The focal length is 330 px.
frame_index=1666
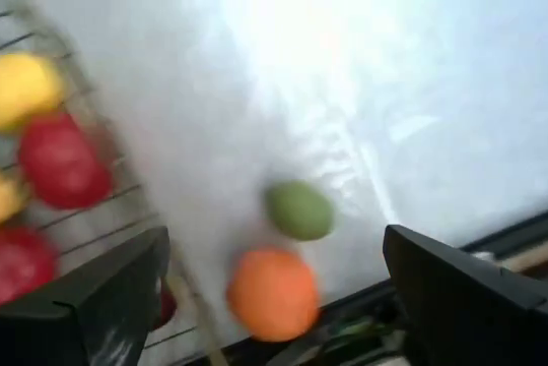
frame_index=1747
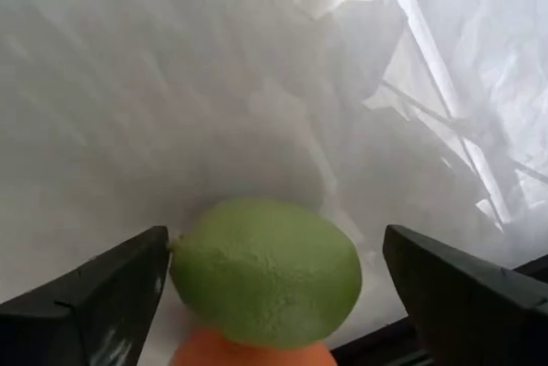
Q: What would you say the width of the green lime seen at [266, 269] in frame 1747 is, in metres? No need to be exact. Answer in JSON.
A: {"value_m": 0.05}
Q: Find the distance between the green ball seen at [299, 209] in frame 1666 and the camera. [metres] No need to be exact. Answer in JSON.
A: {"value_m": 0.25}
